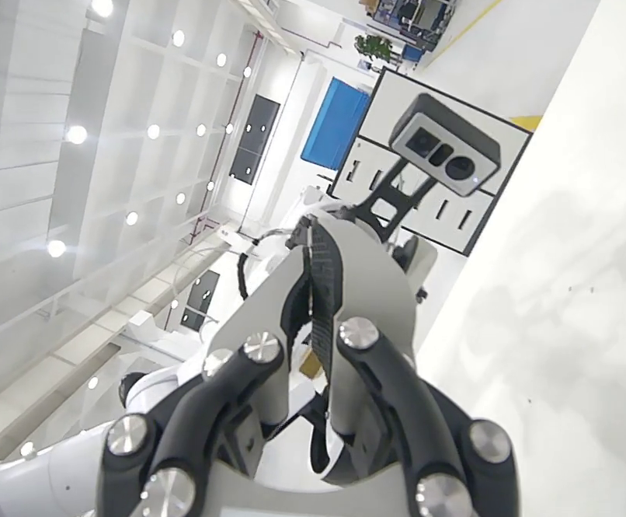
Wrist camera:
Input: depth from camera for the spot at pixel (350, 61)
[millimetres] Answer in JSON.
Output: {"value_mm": 5881}
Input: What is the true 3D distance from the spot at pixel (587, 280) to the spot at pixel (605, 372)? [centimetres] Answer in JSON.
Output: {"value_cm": 7.5}
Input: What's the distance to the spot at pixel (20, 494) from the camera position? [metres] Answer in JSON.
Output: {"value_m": 0.380}
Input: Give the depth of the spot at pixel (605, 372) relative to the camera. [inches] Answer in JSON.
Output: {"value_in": 9.6}
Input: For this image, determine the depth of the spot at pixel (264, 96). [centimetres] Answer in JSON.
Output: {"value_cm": 603.5}
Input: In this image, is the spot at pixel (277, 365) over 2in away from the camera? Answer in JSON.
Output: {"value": true}
